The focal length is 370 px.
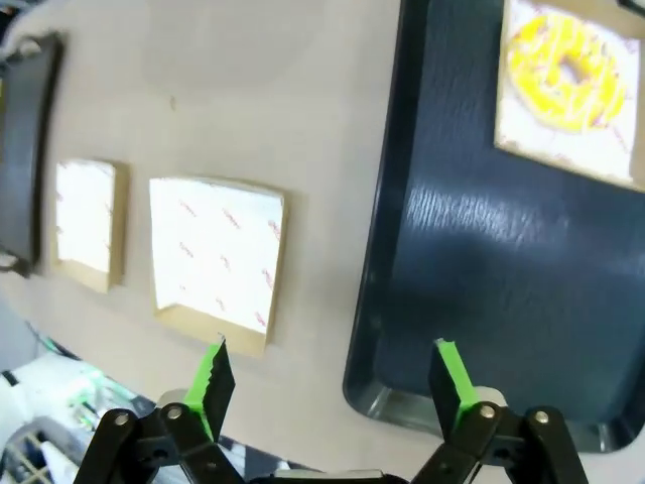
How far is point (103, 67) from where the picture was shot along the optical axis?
36.0cm

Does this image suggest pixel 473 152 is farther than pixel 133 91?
No

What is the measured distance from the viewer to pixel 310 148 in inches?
11.59

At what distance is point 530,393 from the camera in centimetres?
26.2

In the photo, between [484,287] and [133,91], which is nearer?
[484,287]

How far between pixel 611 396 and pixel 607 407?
1.2cm

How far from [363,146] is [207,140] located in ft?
0.489

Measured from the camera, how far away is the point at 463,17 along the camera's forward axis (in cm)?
23.7

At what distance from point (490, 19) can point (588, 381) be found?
1.029 ft

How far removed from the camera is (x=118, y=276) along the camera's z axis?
14.78 inches

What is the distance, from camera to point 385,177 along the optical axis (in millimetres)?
252

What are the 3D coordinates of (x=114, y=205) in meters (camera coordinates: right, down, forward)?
(-0.225, -0.048, 0.348)

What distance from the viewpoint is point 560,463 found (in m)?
0.063

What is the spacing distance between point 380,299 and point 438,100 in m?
0.162

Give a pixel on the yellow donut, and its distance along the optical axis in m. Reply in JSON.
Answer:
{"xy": [567, 72], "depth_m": 0.188}

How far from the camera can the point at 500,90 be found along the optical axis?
211 millimetres

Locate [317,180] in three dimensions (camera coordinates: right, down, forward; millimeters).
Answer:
(-5, -56, 296)

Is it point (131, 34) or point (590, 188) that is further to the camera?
point (131, 34)
